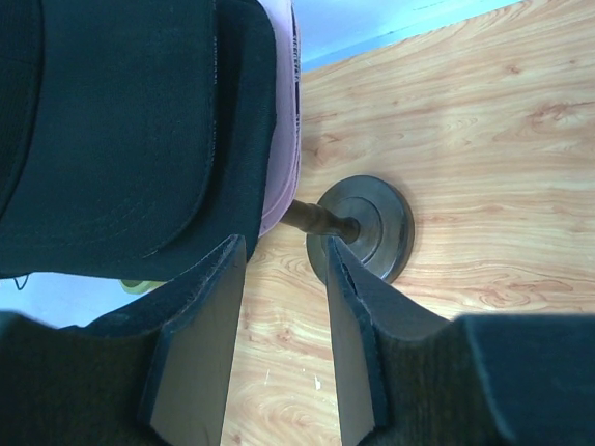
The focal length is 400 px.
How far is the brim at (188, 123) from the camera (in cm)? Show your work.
Actual span: about 9.6 cm
Edges: (38, 105), (271, 133)
Span in the image = sqrt((271 - 38)^2 + (133 - 105)^2) = 235 px
Depth = focal length * actual span / span in the image = 400 * 9.6 / 235 = 16.3 cm
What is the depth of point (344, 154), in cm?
58.9
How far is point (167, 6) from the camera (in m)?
0.17
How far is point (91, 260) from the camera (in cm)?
18.6
